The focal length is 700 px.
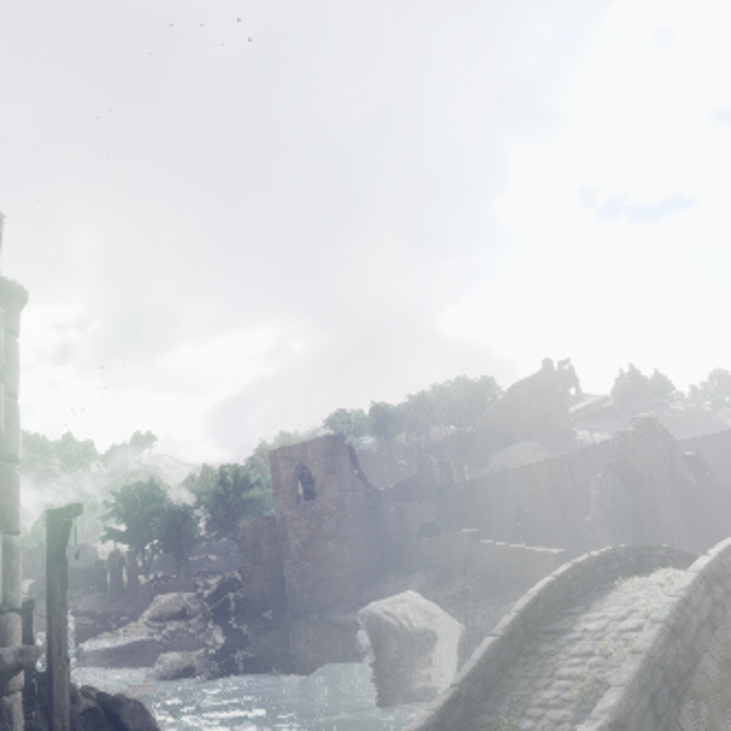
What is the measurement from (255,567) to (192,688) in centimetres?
1656

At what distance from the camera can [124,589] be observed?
258ft

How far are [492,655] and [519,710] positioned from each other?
1.37 meters

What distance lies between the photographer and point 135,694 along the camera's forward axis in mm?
37462

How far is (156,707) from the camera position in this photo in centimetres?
3312

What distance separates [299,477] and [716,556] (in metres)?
45.0

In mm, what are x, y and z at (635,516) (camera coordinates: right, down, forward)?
(16316, 9048, 46130)

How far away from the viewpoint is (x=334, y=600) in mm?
49613

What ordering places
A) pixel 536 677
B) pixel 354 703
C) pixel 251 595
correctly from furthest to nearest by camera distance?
pixel 251 595, pixel 354 703, pixel 536 677

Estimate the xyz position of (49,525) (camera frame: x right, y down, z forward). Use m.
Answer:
(-5.57, 2.76, 12.17)

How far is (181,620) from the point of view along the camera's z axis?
56.6 meters

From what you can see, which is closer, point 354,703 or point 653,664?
point 653,664

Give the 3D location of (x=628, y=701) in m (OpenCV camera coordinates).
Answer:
(3.84, 4.93, 11.46)

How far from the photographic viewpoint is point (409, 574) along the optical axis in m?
49.3

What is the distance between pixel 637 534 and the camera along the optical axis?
46055mm

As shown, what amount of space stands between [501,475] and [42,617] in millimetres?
51840

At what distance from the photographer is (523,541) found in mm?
59216

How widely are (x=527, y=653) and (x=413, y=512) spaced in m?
40.1

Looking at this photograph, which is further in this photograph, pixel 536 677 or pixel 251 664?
pixel 251 664

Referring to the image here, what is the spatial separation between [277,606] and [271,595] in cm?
202

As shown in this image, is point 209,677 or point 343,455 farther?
point 343,455

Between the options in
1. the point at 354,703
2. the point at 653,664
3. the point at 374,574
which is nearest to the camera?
the point at 653,664

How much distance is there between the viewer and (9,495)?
20.5 feet
